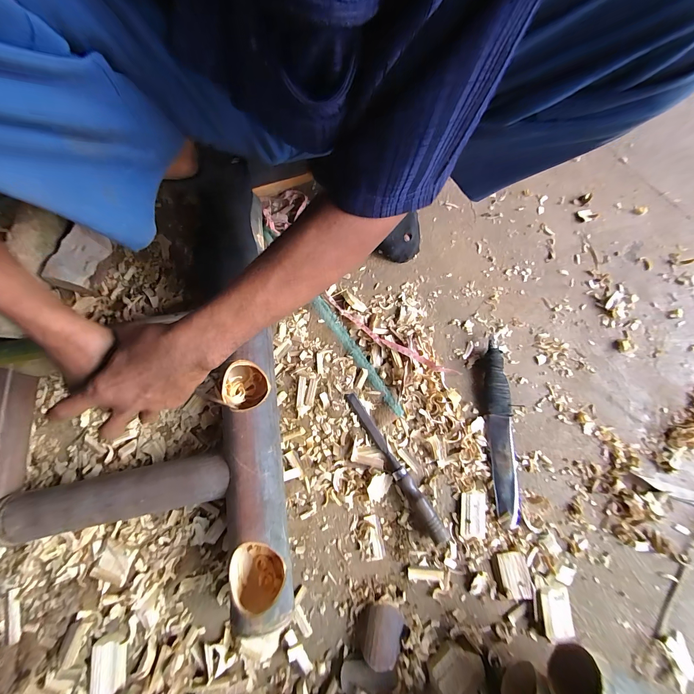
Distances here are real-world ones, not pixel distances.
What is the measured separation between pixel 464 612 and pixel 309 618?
20.7 centimetres

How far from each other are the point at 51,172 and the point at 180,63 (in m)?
0.121

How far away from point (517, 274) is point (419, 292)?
0.179 metres

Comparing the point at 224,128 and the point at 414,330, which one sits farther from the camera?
the point at 414,330

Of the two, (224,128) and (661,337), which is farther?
(661,337)

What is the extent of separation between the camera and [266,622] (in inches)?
13.02

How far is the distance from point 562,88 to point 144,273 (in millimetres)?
611

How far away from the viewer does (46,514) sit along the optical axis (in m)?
0.358

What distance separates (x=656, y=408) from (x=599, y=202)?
381 millimetres

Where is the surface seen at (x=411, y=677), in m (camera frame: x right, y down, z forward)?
(0.080, 0.414, 0.378)

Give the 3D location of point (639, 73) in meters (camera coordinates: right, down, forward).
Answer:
(0.233, -0.218, 0.240)

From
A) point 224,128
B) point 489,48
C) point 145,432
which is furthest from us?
point 145,432

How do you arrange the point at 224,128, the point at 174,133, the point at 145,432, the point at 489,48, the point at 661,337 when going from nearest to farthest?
the point at 489,48 → the point at 174,133 → the point at 224,128 → the point at 145,432 → the point at 661,337

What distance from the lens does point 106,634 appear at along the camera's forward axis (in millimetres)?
387

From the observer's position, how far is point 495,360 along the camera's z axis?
0.471 m

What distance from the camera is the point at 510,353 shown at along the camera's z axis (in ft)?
1.631

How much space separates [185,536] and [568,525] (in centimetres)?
54.0

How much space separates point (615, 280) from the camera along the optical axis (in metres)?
0.527

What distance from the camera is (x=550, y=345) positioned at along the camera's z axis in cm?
50.1

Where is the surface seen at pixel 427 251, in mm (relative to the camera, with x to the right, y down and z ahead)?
(146, -175, 550)

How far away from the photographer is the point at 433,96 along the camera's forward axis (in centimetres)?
17.1

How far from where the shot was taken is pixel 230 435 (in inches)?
15.47
